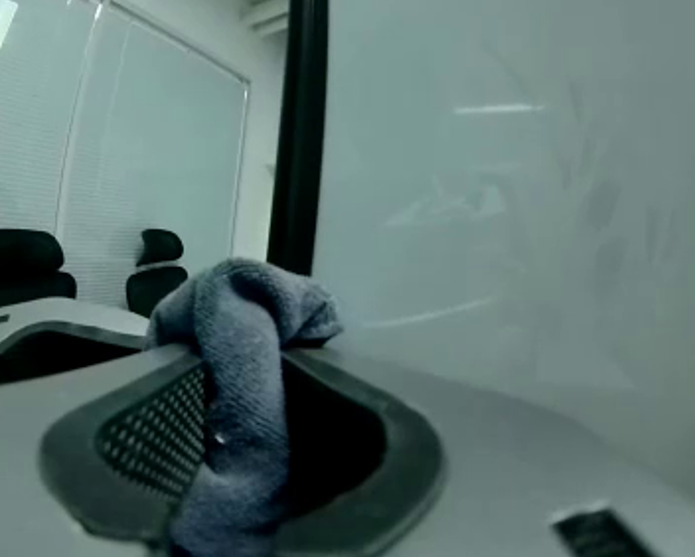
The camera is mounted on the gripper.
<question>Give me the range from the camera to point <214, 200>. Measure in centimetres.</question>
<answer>173.8 cm.</answer>
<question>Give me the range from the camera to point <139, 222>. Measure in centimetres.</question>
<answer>126.4 cm.</answer>
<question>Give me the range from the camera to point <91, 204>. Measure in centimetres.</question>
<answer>99.5 cm.</answer>
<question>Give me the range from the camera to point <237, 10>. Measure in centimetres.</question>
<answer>147.3 cm.</answer>
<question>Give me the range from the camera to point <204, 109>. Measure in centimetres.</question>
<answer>147.1 cm.</answer>
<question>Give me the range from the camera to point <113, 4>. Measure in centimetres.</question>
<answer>73.3 cm.</answer>
